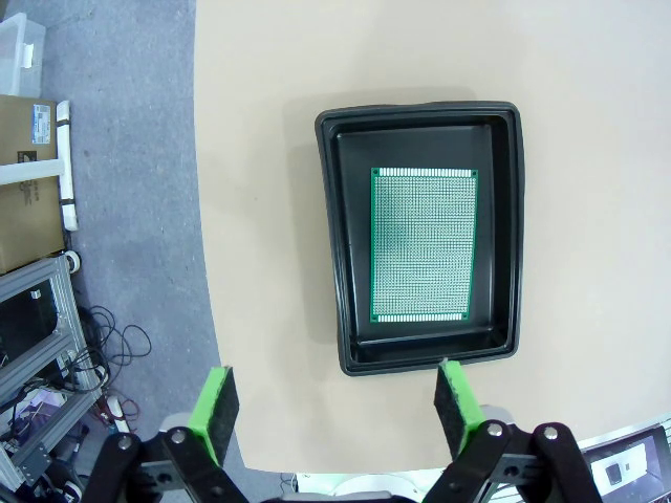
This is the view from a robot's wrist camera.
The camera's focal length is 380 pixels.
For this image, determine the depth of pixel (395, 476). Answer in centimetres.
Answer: About 49.7 cm
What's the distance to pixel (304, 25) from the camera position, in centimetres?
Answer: About 23.8 cm
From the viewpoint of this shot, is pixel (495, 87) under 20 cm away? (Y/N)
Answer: N
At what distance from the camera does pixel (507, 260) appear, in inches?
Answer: About 10.1 in
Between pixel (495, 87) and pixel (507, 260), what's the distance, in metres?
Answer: About 0.129 m
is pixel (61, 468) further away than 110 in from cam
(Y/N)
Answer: N
